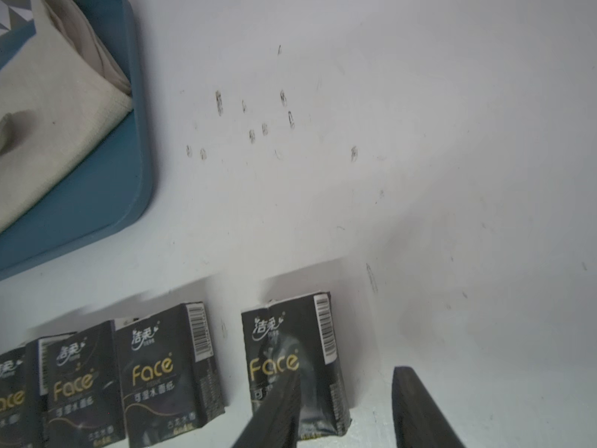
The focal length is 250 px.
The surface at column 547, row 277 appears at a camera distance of 11.3 centimeters.
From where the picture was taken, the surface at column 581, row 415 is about 9.8 centimeters away.
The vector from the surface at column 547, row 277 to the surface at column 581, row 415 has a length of 6.0 centimeters.
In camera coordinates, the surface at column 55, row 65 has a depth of 19.9 centimeters.
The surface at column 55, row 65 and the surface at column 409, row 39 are 24.4 centimeters apart.
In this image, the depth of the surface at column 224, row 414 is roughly 14.9 centimeters.
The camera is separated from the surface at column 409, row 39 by 16.4 centimeters.
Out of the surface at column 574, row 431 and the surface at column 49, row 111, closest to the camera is the surface at column 574, row 431.
